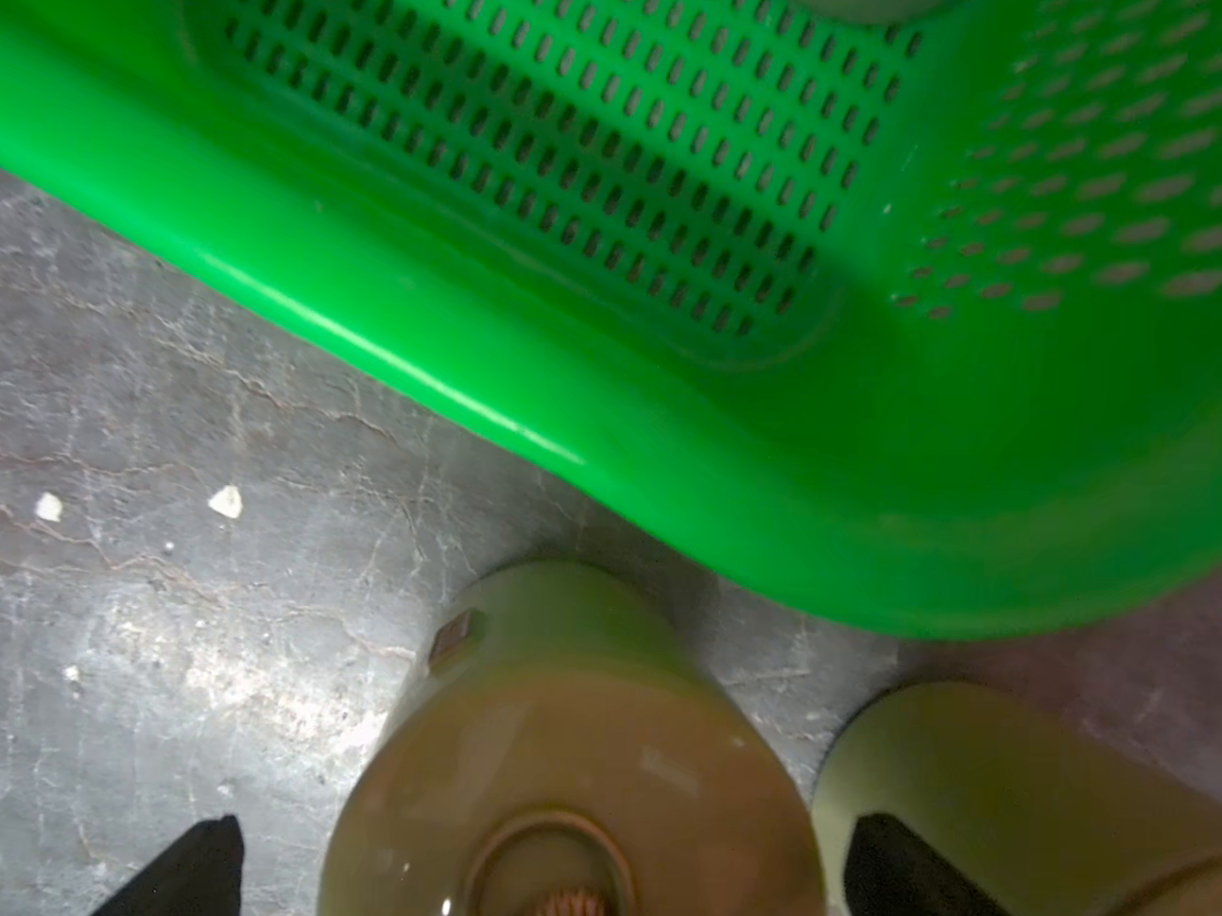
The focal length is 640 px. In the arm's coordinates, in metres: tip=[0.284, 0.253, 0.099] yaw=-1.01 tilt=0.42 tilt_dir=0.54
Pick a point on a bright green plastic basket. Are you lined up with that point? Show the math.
Bright green plastic basket: pixel (952, 308)
Going straight down, the gripper lands at: (537, 860)
Error right in the picture ≈ 0.091 m
Error up in the picture ≈ 0.088 m
Picture right, in the arm's axes = (cos(yaw), sin(yaw)) = (cos(-1.01), sin(-1.01)) = (0.532, -0.847)
Picture up, in the arm's axes = (-sin(yaw), cos(yaw)) = (0.847, 0.532)
Move = error right × picture right + error up × picture up = 0.091 × (0.532, -0.847) + 0.088 × (0.847, 0.532) = (0.123, -0.030) m
New position = tip + move = (0.284, 0.253) + (0.123, -0.030) = (0.407, 0.223) m
Length of the move = √(0.123² + (-0.030)²) = 0.127 m
Lined up (within 0.02 m)? 0.127 ≥ 0.02, so no
